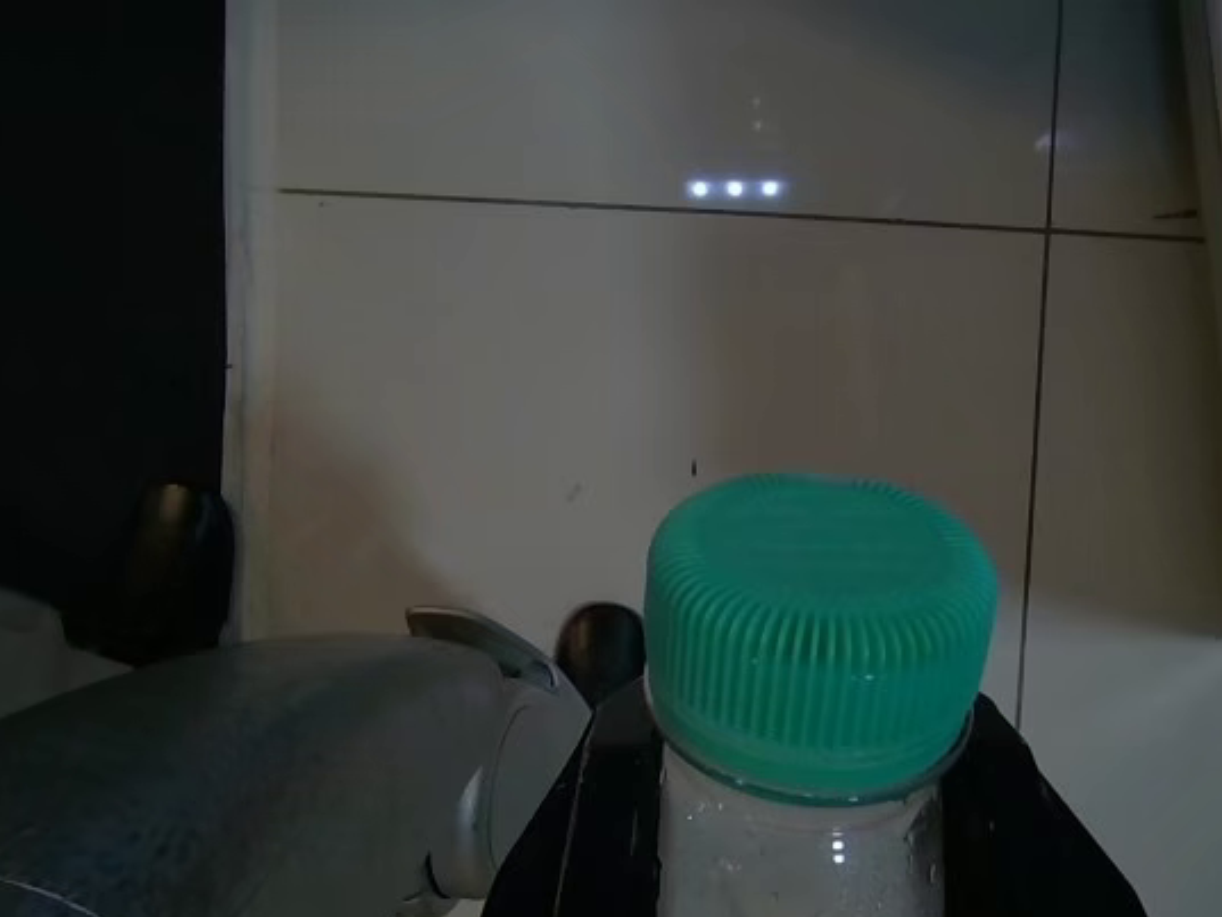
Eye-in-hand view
the green ribbed cap, width
A. 27 millimetres
B. 47 millimetres
Answer: A
How far into the scene is the green ribbed cap, counting from the camera?
A. 38 millimetres
B. 67 millimetres
C. 12 millimetres
D. 21 millimetres
Answer: B
